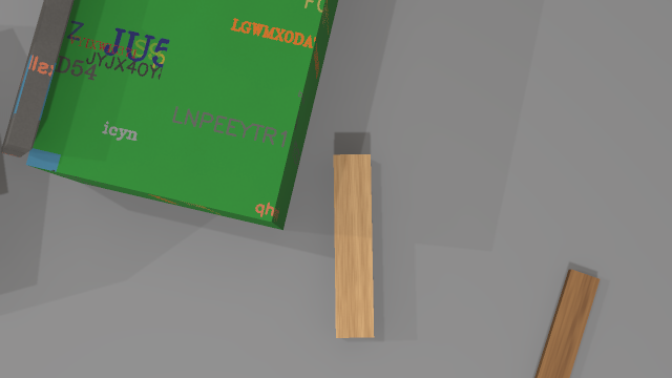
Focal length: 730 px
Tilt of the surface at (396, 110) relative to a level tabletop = 0 degrees
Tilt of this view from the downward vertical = 6 degrees
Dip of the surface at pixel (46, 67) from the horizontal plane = 27 degrees
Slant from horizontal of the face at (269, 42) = 0 degrees
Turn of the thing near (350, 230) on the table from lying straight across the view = 89 degrees
